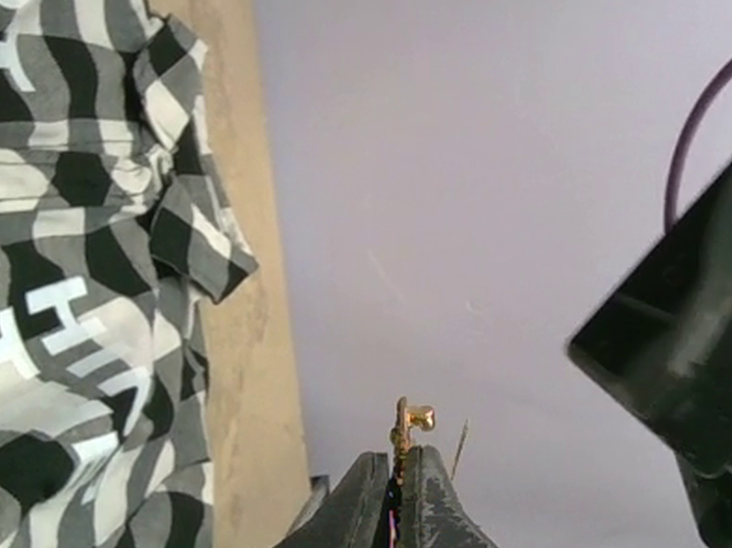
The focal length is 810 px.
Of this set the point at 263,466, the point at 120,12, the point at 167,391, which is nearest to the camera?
the point at 167,391

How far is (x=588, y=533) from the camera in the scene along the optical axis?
2.572 feet

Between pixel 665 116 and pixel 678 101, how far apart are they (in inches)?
0.71

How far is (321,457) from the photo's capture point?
814 millimetres

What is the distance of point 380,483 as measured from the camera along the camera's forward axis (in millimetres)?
119

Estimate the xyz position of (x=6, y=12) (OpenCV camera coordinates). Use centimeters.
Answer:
(-13.8, -10.1, 33.2)

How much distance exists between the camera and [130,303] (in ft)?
1.244

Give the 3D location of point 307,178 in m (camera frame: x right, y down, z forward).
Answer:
(-0.054, -0.090, 0.791)

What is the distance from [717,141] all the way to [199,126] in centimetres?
48.5

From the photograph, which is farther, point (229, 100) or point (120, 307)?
point (229, 100)

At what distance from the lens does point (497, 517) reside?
2.612ft

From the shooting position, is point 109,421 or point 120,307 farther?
point 120,307

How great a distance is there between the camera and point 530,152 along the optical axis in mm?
766

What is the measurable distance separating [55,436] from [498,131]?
57.5 cm

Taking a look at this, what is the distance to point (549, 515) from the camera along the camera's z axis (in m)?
0.788

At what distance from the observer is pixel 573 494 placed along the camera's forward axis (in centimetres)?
78.3

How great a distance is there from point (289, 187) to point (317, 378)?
189mm

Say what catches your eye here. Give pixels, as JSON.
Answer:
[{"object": "brooch", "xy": [409, 418]}]
